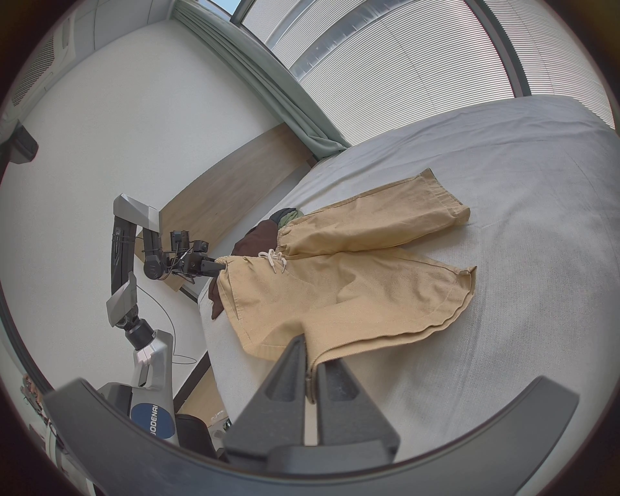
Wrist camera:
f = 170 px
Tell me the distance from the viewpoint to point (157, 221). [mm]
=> Measured from the camera, point (157, 221) is 360 mm away.
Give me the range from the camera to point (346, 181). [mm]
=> From the viewpoint of this photo, point (346, 181) is 625 mm away.
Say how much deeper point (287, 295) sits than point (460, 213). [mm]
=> Taking point (460, 213) as the reference, point (287, 295) is farther away by 141 mm.
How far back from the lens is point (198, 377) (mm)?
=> The range from the camera to point (198, 377) is 903 mm.
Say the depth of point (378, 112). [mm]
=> The distance between the camera and point (378, 112) comes out to 907 mm.
